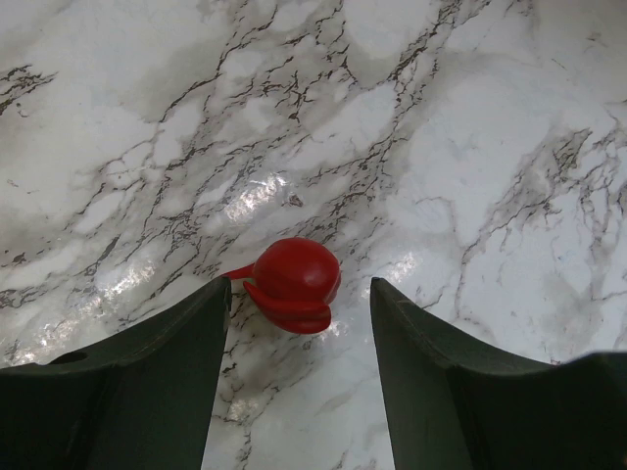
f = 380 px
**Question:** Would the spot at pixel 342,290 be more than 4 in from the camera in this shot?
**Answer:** Yep.

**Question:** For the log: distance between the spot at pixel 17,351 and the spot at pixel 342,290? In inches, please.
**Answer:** 5.5 in.

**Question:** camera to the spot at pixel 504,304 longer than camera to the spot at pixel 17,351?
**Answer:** Yep.

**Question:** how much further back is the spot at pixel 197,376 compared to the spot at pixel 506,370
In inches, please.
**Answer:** 1.8 in.

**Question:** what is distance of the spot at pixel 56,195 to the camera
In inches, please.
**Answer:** 6.3 in.

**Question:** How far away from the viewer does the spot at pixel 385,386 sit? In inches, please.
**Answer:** 4.7 in.

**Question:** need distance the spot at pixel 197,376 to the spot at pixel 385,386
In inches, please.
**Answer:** 2.2 in.

